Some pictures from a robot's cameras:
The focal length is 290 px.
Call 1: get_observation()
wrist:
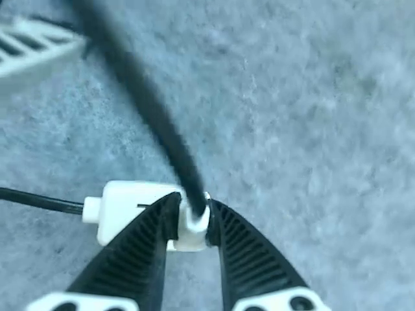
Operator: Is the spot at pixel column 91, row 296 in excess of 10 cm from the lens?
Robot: nope
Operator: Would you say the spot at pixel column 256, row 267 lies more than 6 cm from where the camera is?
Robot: yep
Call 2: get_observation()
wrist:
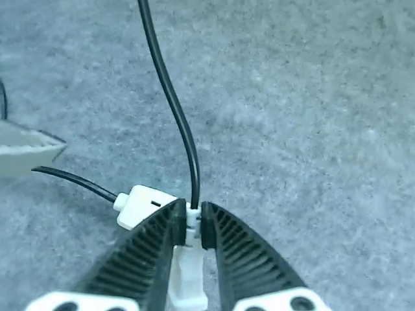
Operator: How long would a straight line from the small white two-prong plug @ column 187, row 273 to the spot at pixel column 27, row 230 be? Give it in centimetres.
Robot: about 13.3 cm
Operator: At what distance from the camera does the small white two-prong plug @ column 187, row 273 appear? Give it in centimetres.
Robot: about 13.1 cm
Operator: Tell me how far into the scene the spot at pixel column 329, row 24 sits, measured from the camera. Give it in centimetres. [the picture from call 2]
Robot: about 23.5 cm
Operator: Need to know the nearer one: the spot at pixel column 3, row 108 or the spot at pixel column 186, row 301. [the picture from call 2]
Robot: the spot at pixel column 186, row 301
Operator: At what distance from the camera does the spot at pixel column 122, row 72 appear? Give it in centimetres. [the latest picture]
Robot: about 22.8 cm
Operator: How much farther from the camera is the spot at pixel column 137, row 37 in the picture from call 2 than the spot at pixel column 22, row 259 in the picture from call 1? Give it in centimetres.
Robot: 8.5 cm
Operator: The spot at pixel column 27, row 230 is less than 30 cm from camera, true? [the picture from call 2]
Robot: yep
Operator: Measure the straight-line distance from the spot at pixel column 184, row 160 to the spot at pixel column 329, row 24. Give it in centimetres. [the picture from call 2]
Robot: about 16.0 cm
